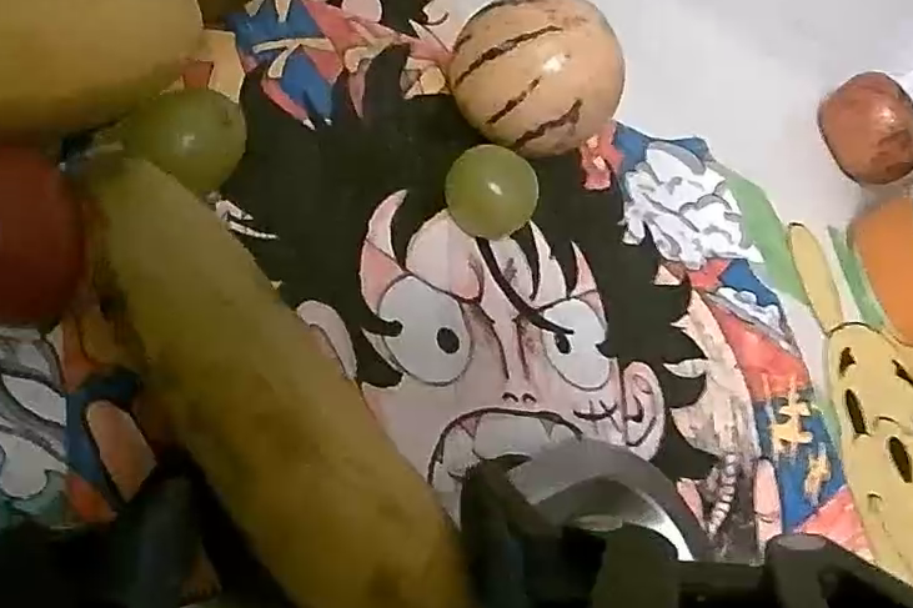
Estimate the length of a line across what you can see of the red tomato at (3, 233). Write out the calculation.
Physical size ≈ 3.2 cm
Edge pixels: (3, 145), (3, 325)
Apparent size = 325 − 145 = 180 px
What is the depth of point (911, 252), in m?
0.407
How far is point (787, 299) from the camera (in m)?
0.365
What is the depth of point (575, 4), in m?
0.269
